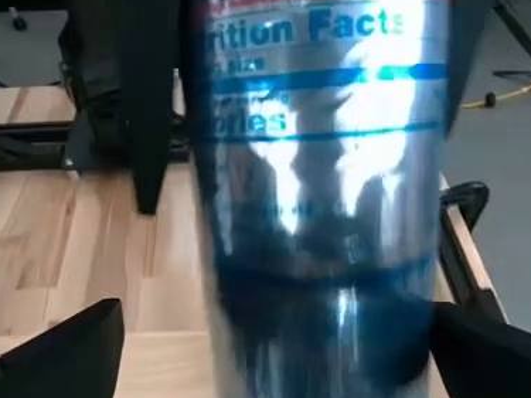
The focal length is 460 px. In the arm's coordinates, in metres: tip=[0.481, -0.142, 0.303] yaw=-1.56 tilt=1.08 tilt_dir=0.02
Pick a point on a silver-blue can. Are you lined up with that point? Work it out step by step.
Silver-blue can: pixel (315, 75)
Spot straight below the gripper: (288, 316)
Error right in the image: about 0.001 m
Error up in the image: about 0.010 m
Image right, in the arm's axes = (cos(yaw), sin(yaw)) = (cos(-1.56), sin(-1.56)) = (0.011, -1.000)
Image up, in the arm's axes = (-sin(yaw), cos(yaw)) = (1.000, 0.011)
Move = error right * image right + error up * image up = 0.001 * (0.011, -1.000) + 0.010 * (1.000, 0.011) = (0.010, -0.001) m
Target = tip + move = (0.481, -0.142) + (0.010, -0.001) = (0.491, -0.143) m
Length of the move = sqrt(0.010^2 + (-0.001)^2) = 0.010 m
Lined up (within 0.02 m)? 0.010 < 0.02, so yes
